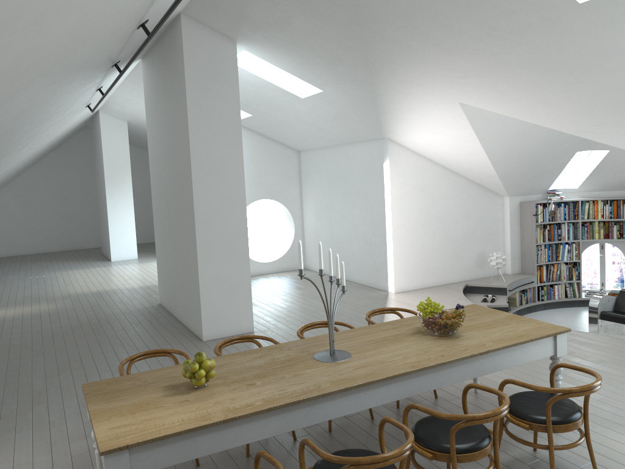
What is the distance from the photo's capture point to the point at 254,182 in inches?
453

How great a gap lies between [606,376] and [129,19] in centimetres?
542

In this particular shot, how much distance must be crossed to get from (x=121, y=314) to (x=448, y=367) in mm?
6464

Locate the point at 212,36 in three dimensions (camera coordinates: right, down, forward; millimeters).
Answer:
(-1275, -2309, 6870)

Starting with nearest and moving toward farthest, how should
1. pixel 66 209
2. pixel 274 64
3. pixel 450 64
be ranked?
pixel 450 64 < pixel 274 64 < pixel 66 209

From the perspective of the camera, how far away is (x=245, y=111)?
10157mm

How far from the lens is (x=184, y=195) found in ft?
23.7

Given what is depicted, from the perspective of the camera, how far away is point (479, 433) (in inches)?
125

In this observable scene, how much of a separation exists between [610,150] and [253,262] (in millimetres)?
7074

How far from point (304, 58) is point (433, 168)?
360 centimetres

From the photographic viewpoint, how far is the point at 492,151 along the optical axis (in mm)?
8208

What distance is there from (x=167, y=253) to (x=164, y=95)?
7.90 ft

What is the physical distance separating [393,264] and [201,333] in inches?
141

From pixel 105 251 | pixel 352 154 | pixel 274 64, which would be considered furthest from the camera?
pixel 105 251

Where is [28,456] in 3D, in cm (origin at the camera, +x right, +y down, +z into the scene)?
(-220, 184, 419)

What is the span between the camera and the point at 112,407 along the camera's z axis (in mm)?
3073

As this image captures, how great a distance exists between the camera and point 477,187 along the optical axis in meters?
9.95

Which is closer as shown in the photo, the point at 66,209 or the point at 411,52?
the point at 411,52

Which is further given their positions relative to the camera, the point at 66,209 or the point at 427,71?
the point at 66,209

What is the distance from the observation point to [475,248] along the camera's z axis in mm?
9982

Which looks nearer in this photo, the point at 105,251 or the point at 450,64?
the point at 450,64

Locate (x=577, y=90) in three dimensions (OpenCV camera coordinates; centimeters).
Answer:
(267, -129, 545)

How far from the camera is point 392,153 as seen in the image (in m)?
9.03
